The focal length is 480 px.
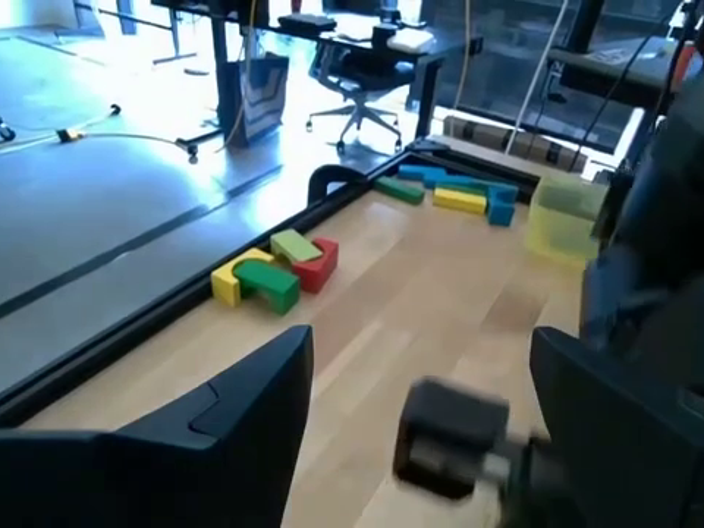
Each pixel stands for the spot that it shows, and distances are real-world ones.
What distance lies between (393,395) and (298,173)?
2495 millimetres

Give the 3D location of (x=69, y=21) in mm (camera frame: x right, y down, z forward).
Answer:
(-2488, -2143, 4252)

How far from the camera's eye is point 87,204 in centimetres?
228.3

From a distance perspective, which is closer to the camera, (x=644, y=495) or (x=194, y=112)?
(x=644, y=495)

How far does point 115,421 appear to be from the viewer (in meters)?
0.359

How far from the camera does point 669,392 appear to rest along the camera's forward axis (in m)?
0.070

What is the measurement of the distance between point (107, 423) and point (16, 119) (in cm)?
339.3

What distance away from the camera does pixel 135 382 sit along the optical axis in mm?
391

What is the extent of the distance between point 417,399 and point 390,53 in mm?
2037

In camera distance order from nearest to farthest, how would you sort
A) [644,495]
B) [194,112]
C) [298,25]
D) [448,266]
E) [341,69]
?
1. [644,495]
2. [448,266]
3. [298,25]
4. [341,69]
5. [194,112]

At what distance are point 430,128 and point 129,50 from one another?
113.03 inches

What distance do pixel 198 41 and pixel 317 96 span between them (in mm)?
1160

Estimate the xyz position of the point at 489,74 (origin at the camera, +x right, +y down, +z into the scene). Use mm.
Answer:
(945, -1304, 3233)

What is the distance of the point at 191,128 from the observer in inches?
122.96

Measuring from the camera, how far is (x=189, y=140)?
2.914 m

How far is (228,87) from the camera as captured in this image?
9.472 ft

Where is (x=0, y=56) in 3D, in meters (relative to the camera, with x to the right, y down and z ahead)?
(-2.770, -1.639, 3.818)

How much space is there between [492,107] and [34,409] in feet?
11.219

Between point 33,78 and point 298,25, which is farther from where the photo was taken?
point 33,78

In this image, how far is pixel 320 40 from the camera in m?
2.089

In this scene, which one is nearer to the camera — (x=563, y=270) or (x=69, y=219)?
(x=563, y=270)

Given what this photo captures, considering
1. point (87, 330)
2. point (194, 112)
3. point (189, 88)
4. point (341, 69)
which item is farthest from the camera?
point (189, 88)

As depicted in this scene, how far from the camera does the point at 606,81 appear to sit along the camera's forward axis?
96.3cm
